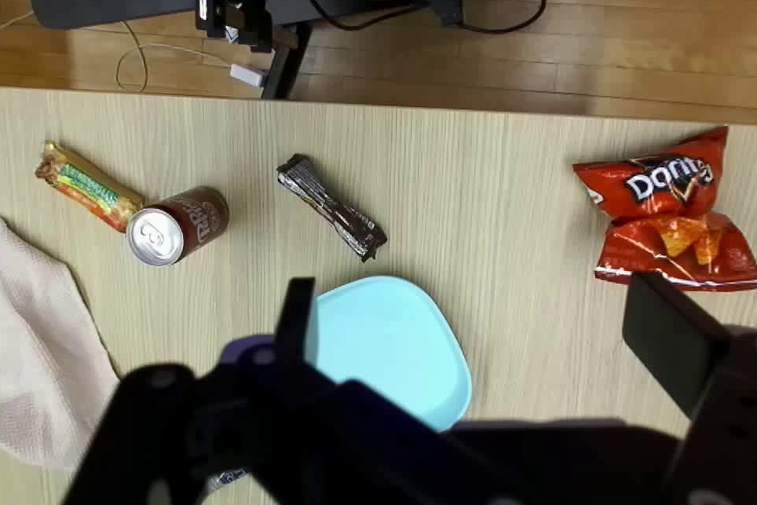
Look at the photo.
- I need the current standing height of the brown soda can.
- ~10.3 cm
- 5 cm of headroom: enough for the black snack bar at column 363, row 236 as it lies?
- Yes
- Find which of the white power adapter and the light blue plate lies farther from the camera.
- The white power adapter
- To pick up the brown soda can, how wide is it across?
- ~5.2 cm
